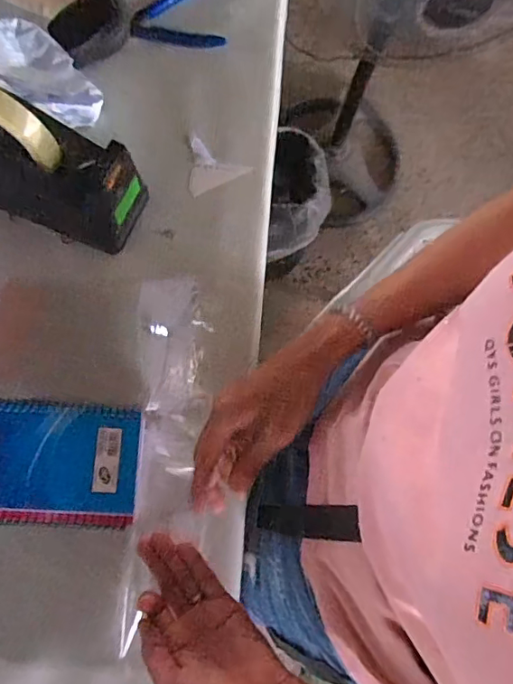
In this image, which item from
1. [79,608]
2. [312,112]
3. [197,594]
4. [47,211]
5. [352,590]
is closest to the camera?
[352,590]

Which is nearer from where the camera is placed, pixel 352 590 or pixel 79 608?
pixel 352 590

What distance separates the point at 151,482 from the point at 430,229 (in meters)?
0.603

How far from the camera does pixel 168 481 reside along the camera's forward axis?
45.4cm

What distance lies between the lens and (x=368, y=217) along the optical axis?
55.63 inches

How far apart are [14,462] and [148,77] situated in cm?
40.9

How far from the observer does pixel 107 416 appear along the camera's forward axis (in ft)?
1.358

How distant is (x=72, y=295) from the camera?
50.0 centimetres

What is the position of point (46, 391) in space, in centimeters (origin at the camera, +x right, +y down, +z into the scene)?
(-19.9, 4.8, 47.9)

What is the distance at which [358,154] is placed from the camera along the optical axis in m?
1.403

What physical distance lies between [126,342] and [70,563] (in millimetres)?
205

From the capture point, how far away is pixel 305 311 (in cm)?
138.1

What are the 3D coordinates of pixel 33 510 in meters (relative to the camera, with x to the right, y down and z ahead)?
(-0.171, 0.130, 0.384)

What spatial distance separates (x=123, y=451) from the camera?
40.9cm

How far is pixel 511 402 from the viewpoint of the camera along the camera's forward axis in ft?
0.751

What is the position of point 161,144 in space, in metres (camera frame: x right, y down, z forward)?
(-0.099, -0.200, 0.536)

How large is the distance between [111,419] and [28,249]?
205 mm

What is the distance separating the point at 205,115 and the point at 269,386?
314 mm

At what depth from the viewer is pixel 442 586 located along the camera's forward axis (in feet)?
0.721

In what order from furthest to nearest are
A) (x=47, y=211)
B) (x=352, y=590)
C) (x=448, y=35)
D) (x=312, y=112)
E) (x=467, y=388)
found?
(x=312, y=112)
(x=448, y=35)
(x=47, y=211)
(x=352, y=590)
(x=467, y=388)

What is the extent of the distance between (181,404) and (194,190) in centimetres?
22.1

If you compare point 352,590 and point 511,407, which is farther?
point 352,590

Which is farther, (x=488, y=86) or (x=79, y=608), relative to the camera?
(x=488, y=86)
